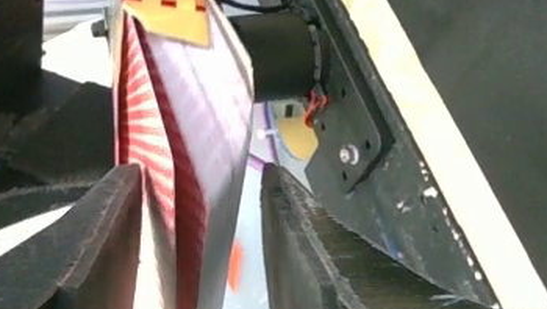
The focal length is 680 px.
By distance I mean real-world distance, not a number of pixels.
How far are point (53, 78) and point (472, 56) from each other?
217 mm

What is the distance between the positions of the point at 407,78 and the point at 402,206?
0.079 metres

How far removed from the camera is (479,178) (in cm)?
36.6

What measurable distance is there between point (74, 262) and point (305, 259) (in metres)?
0.030

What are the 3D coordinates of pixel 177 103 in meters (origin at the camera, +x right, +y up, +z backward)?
(-0.020, 0.011, -0.139)

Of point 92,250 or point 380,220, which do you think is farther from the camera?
point 380,220

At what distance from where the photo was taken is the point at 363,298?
0.078 meters

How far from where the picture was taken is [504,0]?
1.073 ft

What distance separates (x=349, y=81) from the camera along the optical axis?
0.448 meters

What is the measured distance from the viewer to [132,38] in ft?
0.506

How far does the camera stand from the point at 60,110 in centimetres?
22.1

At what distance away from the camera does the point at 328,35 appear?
0.461 metres

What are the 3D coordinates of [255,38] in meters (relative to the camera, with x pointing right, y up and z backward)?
(-0.013, 0.078, -0.451)

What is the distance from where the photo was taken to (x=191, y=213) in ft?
0.439

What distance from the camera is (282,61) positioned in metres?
0.459

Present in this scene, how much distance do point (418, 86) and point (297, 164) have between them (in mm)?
174

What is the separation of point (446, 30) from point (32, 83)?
0.228m

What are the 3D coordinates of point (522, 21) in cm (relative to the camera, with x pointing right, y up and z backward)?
(11.3, 6.2, -31.9)

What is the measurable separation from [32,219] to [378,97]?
0.895ft
